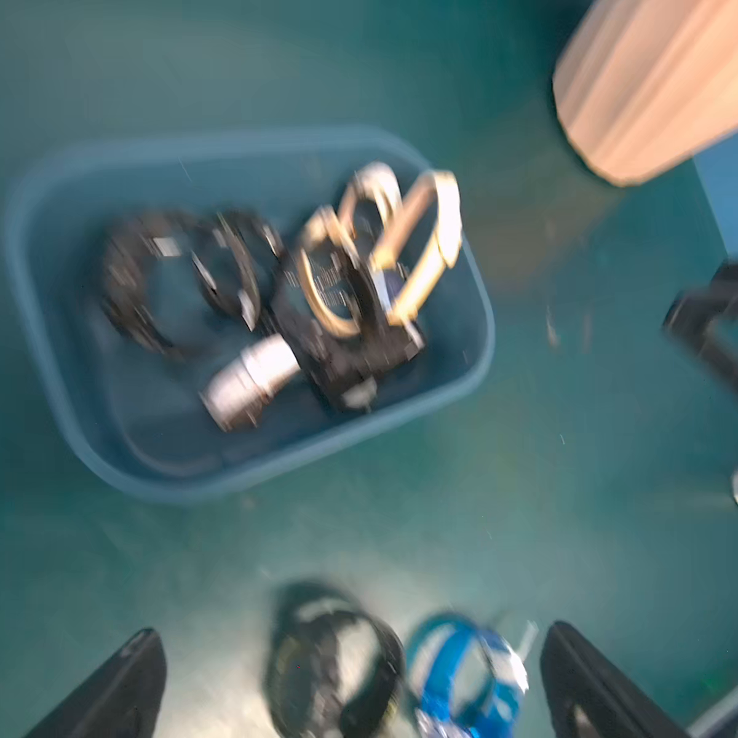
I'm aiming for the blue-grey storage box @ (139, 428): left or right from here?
The blue-grey storage box is positioned to the gripper's left.
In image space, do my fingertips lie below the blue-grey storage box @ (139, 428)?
Yes.
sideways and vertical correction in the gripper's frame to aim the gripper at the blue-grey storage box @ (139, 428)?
Aligning the claw with the blue-grey storage box @ (139, 428) in the tool frame takes 4.7 in left and 1.4 in down.
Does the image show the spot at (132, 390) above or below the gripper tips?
In the image, the spot at (132, 390) is above the gripper tips.
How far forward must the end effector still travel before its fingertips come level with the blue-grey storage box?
In the gripper's forward direction, the gap from the tips to the blue-grey storage box measures 5.4 in.
